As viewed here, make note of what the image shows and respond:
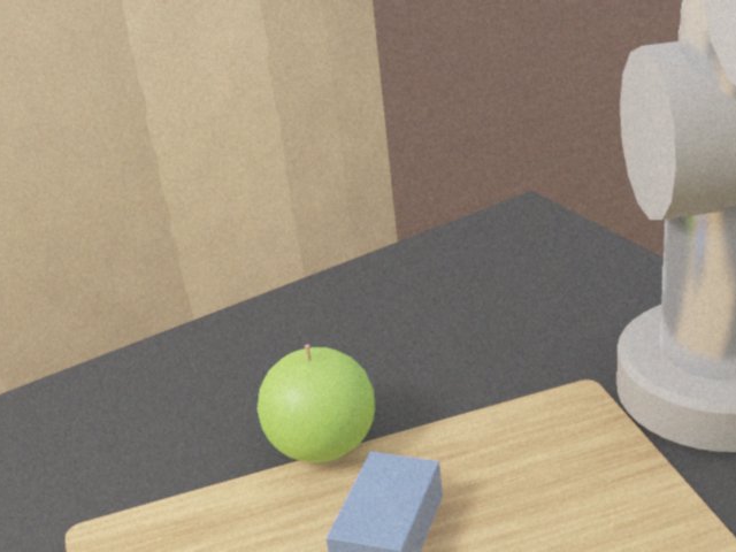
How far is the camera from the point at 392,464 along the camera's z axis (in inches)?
22.59

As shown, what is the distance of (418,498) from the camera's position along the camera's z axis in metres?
0.548

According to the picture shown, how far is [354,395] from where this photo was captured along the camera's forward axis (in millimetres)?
596

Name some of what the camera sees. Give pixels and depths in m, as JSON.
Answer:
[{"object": "block", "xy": [388, 506], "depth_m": 0.545}]

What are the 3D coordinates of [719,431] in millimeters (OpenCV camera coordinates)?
(197, 87, 584)

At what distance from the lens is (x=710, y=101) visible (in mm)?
508

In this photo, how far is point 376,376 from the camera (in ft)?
2.283

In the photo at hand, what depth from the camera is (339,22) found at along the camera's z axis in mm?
1054

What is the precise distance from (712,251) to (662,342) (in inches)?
3.29

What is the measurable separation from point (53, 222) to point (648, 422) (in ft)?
1.969

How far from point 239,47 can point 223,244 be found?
0.201 meters

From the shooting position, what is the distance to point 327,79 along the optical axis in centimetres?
107.2

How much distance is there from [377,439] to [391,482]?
75mm

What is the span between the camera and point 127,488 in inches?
24.64

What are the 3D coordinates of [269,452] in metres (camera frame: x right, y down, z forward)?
(-0.059, 0.107, 0.640)
